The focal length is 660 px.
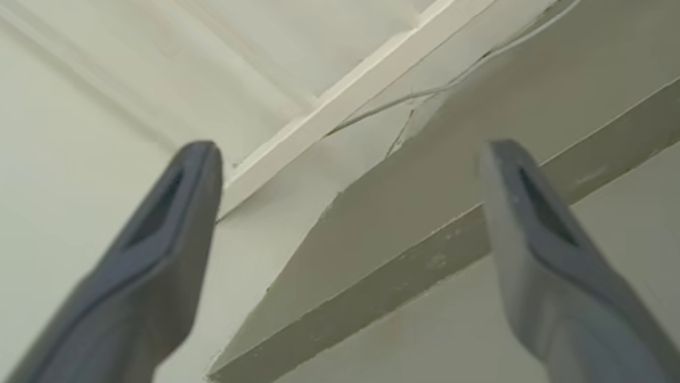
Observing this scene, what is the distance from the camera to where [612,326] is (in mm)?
76

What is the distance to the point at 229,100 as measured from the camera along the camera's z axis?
1043mm

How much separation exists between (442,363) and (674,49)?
17.88 inches

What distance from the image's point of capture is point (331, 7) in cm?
106.5

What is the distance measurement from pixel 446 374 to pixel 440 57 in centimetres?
50.9

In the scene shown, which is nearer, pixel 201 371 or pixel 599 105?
pixel 599 105

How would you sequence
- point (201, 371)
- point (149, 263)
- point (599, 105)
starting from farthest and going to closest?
point (201, 371)
point (599, 105)
point (149, 263)

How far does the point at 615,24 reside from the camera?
829mm

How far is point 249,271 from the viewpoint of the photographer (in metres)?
1.095

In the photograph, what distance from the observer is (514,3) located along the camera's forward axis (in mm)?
987

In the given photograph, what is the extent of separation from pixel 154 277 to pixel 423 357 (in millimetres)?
799

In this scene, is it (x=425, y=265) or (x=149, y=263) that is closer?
(x=149, y=263)

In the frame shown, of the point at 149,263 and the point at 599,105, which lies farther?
the point at 599,105

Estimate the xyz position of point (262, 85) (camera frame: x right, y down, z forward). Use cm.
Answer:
(-12.7, -17.5, 105.9)

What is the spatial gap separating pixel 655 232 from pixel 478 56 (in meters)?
0.458

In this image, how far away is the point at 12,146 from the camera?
0.901 metres

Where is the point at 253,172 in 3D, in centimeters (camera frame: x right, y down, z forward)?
(-13.1, -3.0, 98.4)

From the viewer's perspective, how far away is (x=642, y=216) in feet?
2.341

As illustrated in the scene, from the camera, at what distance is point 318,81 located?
44.69 inches

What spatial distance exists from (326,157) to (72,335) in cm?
105.6

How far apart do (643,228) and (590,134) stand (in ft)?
0.381

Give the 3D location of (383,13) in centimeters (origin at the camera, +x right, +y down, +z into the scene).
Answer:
(7.4, -29.6, 105.7)

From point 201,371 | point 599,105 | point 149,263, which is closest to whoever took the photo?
point 149,263
